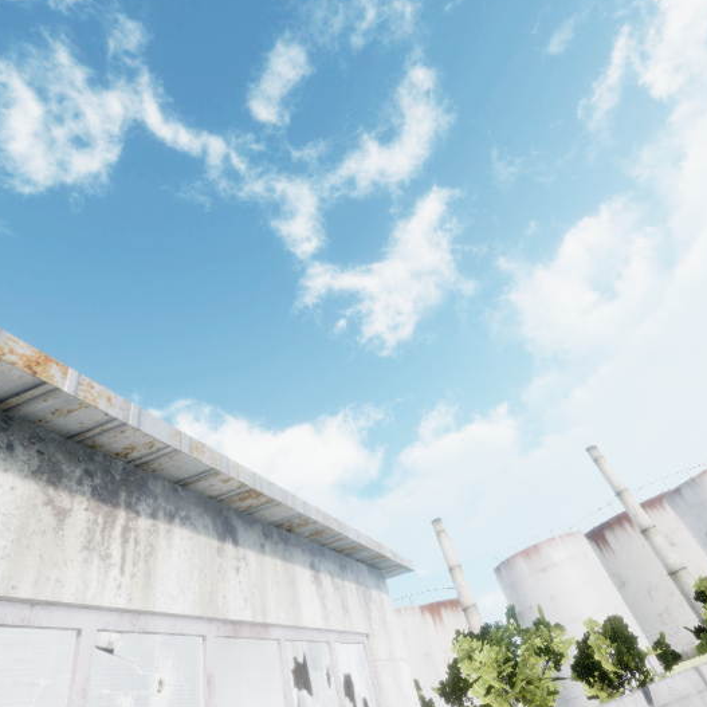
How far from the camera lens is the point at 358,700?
6.78 metres

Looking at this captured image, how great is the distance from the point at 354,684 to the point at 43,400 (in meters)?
6.69

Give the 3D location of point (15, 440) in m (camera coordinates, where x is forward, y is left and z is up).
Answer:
(2.71, 2.00, -0.51)

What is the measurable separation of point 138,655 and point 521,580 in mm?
56031

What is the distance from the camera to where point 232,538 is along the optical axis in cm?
423

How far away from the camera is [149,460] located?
345cm

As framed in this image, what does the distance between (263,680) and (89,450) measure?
643 centimetres

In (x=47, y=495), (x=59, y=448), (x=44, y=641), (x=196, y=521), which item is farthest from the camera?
(x=44, y=641)

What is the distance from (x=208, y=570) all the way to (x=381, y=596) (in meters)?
4.38

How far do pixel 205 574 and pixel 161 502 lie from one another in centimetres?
71

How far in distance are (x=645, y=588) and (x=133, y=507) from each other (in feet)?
333

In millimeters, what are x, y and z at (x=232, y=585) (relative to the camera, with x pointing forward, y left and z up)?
(3929, 1035, -2021)

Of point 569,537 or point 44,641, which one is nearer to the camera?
point 44,641

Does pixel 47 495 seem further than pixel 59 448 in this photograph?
No

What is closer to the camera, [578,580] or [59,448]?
[59,448]

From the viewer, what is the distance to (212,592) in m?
3.67

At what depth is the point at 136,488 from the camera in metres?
3.41

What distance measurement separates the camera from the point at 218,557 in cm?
392

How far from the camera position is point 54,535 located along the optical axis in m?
2.68

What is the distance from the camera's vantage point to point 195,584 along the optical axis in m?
3.53

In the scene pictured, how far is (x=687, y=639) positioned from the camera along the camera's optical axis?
7134 cm

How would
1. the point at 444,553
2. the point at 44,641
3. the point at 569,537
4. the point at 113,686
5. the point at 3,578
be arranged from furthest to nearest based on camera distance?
the point at 444,553 > the point at 569,537 > the point at 113,686 > the point at 44,641 > the point at 3,578

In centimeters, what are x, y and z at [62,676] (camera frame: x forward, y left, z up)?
(907, 564, -629)
